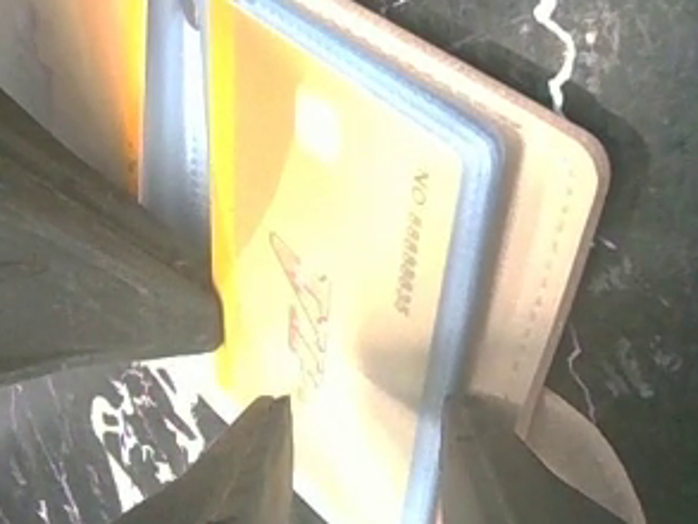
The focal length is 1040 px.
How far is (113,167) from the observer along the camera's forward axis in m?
0.191

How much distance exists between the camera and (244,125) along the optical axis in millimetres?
161

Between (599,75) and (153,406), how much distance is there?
163 mm

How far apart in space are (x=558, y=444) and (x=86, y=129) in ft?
0.339

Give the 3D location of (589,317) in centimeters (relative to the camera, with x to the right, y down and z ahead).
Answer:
(3.2, 0.7, 13.4)

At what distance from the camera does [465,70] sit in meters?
0.132

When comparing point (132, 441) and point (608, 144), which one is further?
point (132, 441)

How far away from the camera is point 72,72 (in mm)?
186

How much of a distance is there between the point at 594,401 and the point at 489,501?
0.045 m

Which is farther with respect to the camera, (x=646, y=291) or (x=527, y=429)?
(x=527, y=429)

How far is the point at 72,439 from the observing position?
0.306 metres

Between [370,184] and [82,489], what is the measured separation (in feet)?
0.690

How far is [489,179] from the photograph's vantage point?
0.126 m

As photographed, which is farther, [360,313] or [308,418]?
[308,418]

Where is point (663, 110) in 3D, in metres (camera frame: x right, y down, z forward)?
(0.035, -0.017, 0.114)

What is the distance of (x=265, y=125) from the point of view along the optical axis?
157 mm

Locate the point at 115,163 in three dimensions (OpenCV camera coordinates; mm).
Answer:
(-42, -18, 190)

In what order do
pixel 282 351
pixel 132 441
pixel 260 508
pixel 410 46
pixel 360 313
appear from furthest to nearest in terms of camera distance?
pixel 132 441
pixel 282 351
pixel 360 313
pixel 410 46
pixel 260 508

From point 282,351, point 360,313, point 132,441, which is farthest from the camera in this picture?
point 132,441

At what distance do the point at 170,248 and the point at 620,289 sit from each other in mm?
89

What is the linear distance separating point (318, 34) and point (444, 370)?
0.163 feet

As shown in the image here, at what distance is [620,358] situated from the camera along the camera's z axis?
0.132m

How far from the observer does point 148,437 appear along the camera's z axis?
26.1 centimetres
